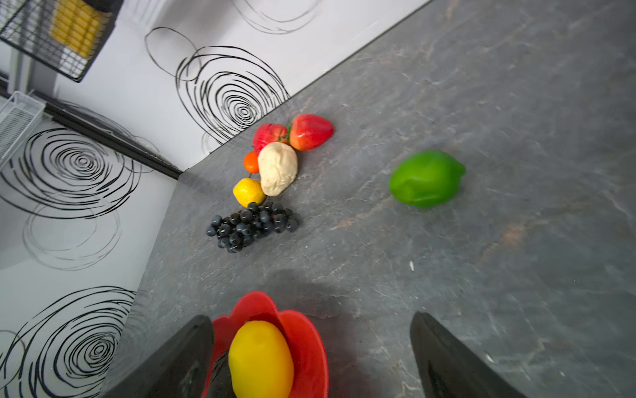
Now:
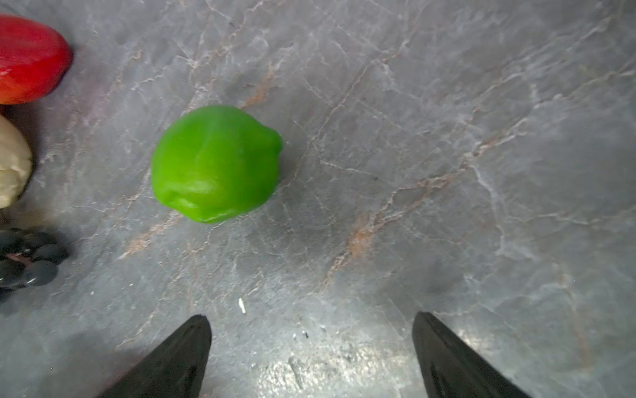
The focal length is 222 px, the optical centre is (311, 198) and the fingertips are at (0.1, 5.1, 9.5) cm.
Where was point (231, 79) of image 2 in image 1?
[427, 146]
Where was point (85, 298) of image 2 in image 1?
[300, 249]
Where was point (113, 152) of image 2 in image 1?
[343, 176]
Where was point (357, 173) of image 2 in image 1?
[512, 196]
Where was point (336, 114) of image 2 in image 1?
[499, 165]
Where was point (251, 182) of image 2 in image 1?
[449, 183]
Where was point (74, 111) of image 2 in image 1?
[325, 156]
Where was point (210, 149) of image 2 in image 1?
[435, 164]
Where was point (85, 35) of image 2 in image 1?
[343, 125]
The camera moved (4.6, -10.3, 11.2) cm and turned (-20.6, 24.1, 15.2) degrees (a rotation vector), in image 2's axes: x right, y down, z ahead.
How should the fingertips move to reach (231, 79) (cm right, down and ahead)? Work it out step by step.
In image 1: (427, 146)
Lens distortion: small
Without the rotation = (427, 146) rotated by (20.6, -24.1, -15.2) degrees = (306, 42)
Disparity in x = 306 − 231 = 75 px
Pixels from centre = 306 − 311 = -5 px
Depth = (focal length × move right − pixels from centre × move ahead) ÷ disparity = (222 × 4.6 − (-5) × 11.2) ÷ 75 = (1021.2 − (-56)) ÷ 75 = 1077.2 ÷ 75 = 14.4 cm
Right of the camera ≈ -5.2 cm
Down from the camera ≈ -7.1 cm
Offset = (right, down, depth) − fingertips = (-5.2, -7.1, 14.4) − (0.1, 5.1, 9.5) = (-5.3, -12.2, 4.9) cm
Between the fingers? no
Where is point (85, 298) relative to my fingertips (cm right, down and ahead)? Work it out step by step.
In image 1: (300, 249)
Lens distortion: small
Without the rotation = (300, 249) rotated by (20.6, -24.1, -15.2) degrees = (204, 184)
Disparity in x = 204 − 85 = 119 px
Pixels from centre = 204 − 311 = -107 px
Depth = (focal length × move right − pixels from centre × move ahead) ÷ disparity = (222 × 4.6 − (-107) × 11.2) ÷ 119 = (1021.2 − (-1198.4)) ÷ 119 = 2219.6 ÷ 119 = 18.7 cm
Right of the camera ≈ -19.1 cm
Down from the camera ≈ 7.9 cm
Offset = (right, down, depth) − fingertips = (-19.1, 7.9, 18.7) − (0.1, 5.1, 9.5) = (-19.2, 2.8, 9.2) cm
Between the fingers? no
